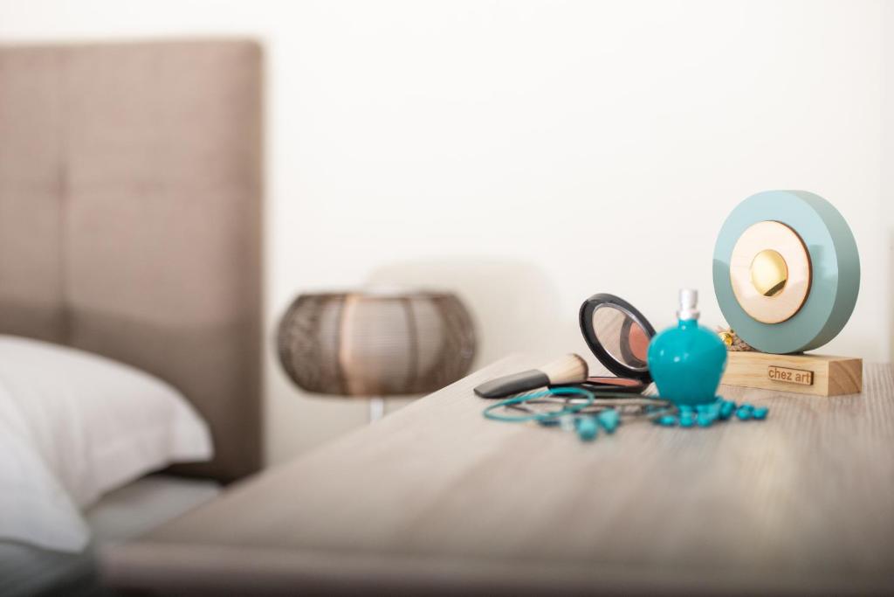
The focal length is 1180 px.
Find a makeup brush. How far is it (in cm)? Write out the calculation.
Position in the image: (536, 378)
Opposite edges: (476, 393), (587, 366)
Apparent span = √((587 − 476)² + (393 − 366)²) = 114 px
True span ≈ 9.2 cm
Distance = focal length × true span ÷ apparent span = 1180 × 9.2 ÷ 114 = 95.2 cm
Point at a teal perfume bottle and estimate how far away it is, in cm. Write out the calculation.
Position in the image: (687, 357)
Opposite edges: (686, 289), (687, 404)
Apparent span = √((687 − 686)² + (404 − 289)²) = 115 px
True span ≈ 8.4 cm
Distance = focal length × true span ÷ apparent span = 1180 × 8.4 ÷ 115 = 86.2 cm
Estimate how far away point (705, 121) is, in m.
1.513
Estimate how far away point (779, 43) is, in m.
1.482
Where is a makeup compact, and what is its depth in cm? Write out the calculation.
Position in the image: (617, 343)
Opposite edges: (603, 294), (630, 392)
Apparent span = √((630 − 603)² + (392 − 294)²) = 102 px
True span ≈ 8.5 cm
Distance = focal length × true span ÷ apparent span = 1180 × 8.5 ÷ 102 = 98.3 cm
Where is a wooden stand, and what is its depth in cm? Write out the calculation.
Position in the image: (795, 373)
Opposite edges: (726, 370), (862, 377)
Apparent span = √((862 − 726)² + (377 − 370)²) = 136 px
True span ≈ 11.1 cm
Distance = focal length × true span ÷ apparent span = 1180 × 11.1 ÷ 136 = 96.3 cm
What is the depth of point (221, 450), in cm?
164.8
